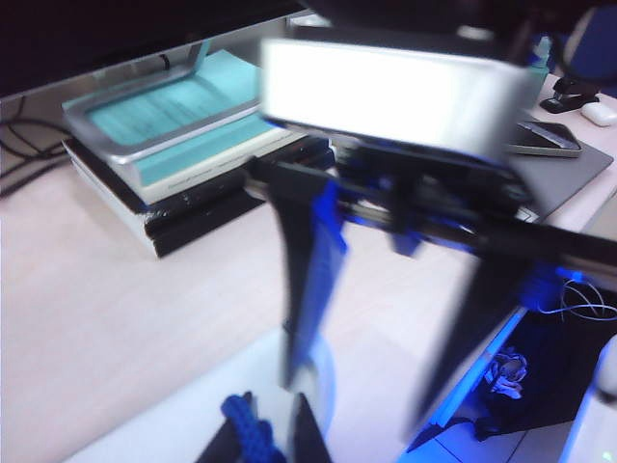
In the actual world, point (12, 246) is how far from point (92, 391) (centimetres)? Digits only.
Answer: 22.0
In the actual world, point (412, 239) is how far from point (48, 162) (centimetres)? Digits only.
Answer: 58.4
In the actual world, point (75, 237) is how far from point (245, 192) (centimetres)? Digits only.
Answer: 20.2
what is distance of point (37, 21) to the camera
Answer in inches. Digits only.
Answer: 14.8
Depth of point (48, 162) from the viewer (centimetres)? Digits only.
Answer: 59.7
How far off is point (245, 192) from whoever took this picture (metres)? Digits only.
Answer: 0.551
